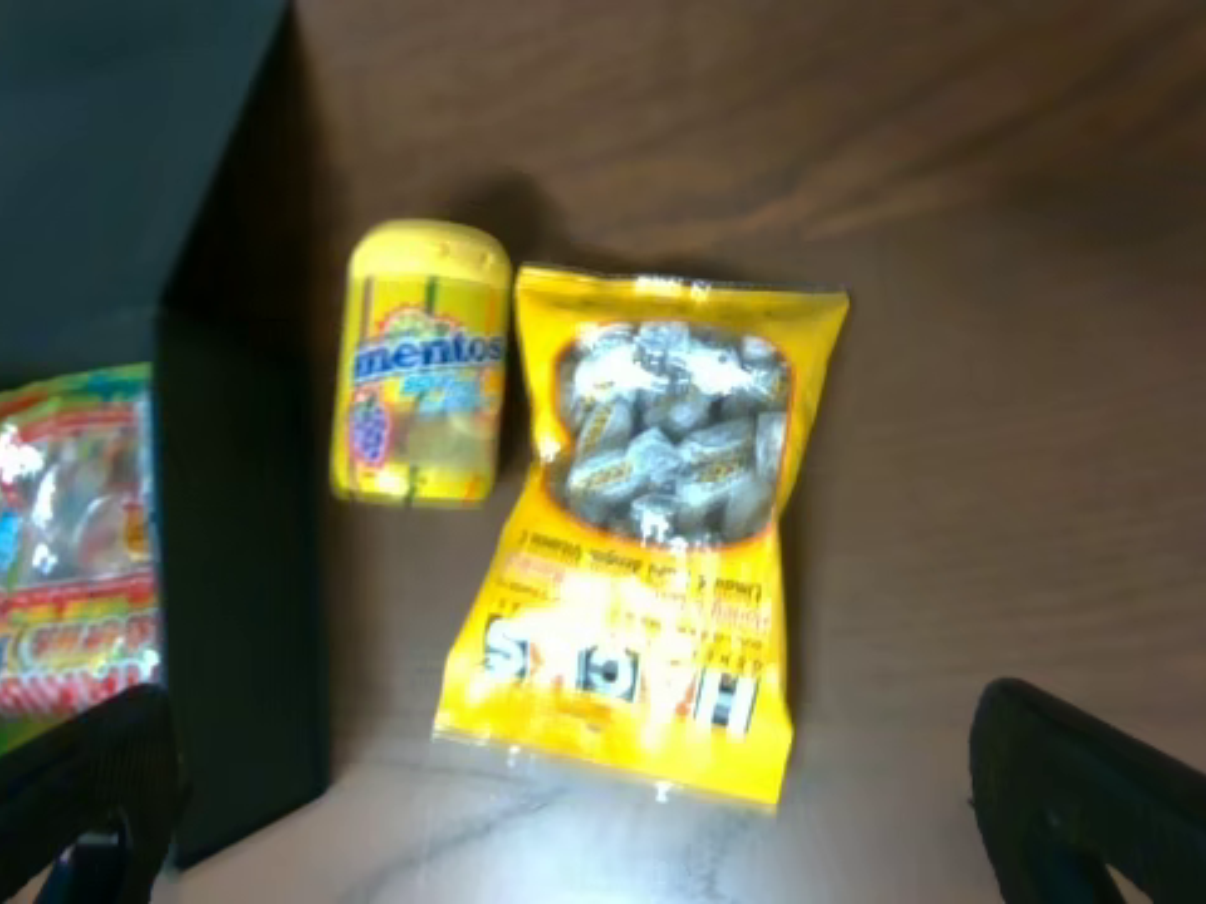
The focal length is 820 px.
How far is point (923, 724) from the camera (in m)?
0.256
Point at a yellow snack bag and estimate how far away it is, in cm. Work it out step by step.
Pixel: (616, 661)
Edge pixels: (606, 765), (696, 281)
Apparent size = sqrt((696 - 606)**2 + (765 - 281)**2) = 492 px
Physical size ~ 16.0 cm
Depth = focal length * physical size / apparent size = 820 * 16.0 / 492 = 26.7 cm
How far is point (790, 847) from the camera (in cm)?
26.7
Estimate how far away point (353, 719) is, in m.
0.325
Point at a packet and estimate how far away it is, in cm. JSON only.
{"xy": [31, 453], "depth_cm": 34.2}
